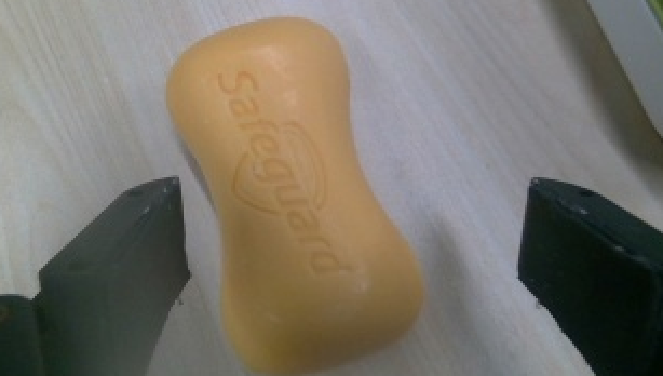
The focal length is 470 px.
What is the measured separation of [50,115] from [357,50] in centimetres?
10.2

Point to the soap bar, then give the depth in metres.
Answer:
(292, 193), 0.111 metres

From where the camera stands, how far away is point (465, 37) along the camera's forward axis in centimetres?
15.1

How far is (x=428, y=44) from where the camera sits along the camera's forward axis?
15.1 centimetres

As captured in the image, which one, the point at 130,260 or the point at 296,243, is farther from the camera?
the point at 296,243

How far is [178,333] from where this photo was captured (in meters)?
0.14

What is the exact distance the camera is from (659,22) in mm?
121

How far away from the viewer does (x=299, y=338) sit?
4.27 inches

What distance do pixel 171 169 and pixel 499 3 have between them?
0.12 m

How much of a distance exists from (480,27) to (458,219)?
0.06 meters

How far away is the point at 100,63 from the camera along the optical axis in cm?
15.1

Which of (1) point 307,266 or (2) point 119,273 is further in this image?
(1) point 307,266

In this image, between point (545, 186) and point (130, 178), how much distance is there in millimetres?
116

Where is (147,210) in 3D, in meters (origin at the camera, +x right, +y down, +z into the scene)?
(-0.033, 0.004, 0.082)

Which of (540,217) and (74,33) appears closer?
(540,217)

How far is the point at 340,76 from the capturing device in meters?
0.12

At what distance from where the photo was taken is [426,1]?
15.3cm

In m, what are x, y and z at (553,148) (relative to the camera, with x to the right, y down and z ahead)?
(0.067, -0.012, 0.144)
